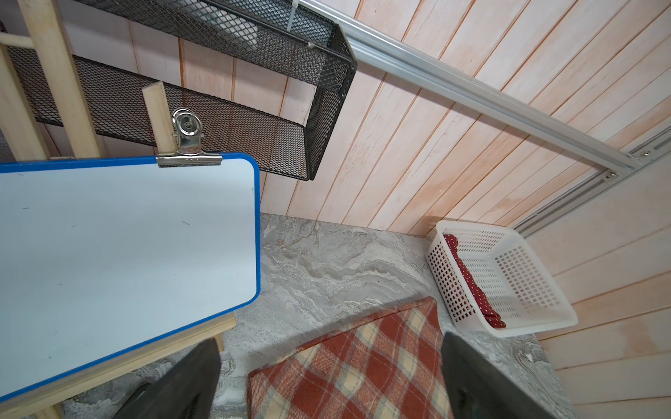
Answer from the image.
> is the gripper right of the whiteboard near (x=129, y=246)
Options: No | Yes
Yes
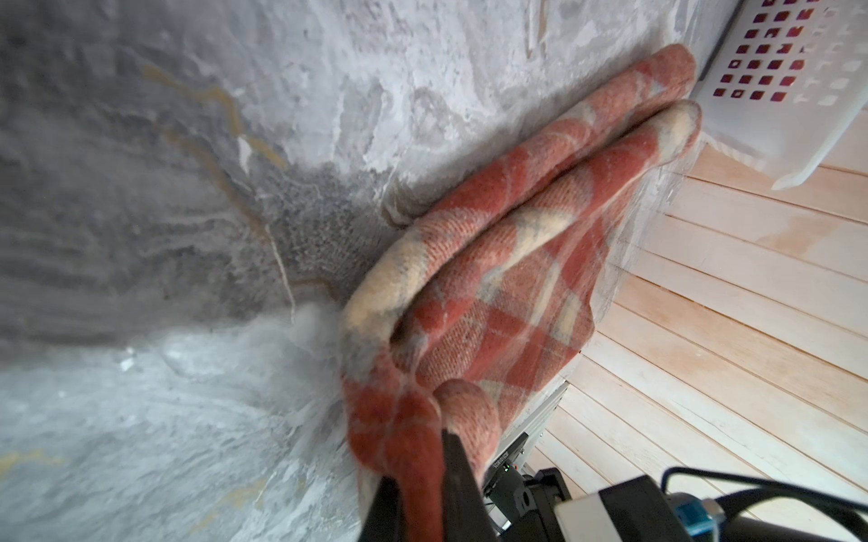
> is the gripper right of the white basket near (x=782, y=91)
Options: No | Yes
No
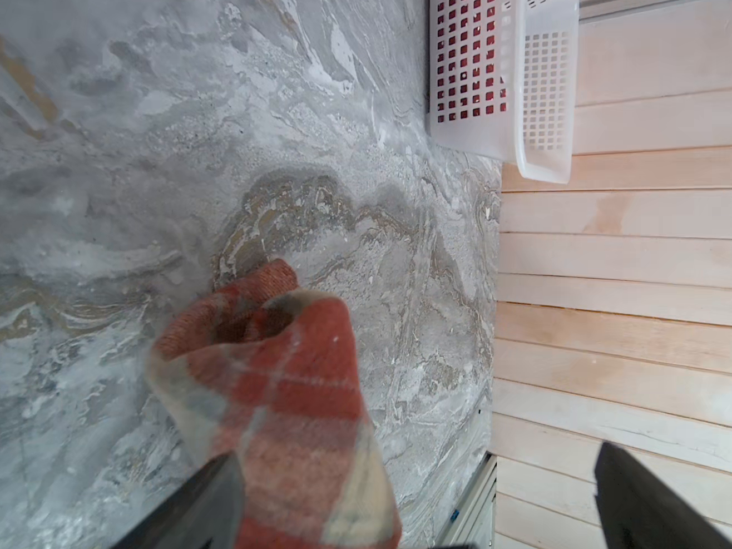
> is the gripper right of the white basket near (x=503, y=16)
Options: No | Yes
No
